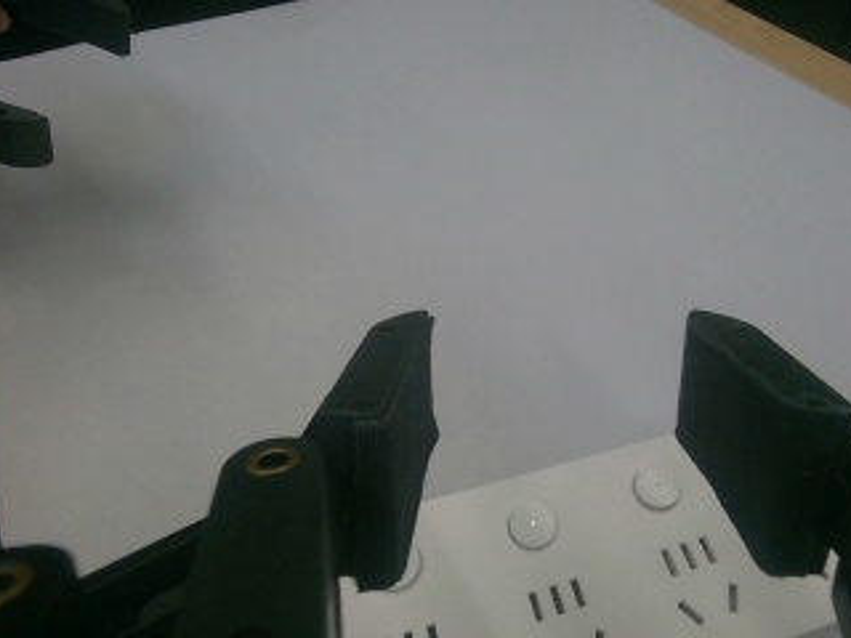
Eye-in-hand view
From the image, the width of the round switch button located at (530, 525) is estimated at fifteen millimetres.
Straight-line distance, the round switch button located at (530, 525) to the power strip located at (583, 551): seventeen millimetres.
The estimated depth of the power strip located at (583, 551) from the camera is one hundred seventy-three millimetres.
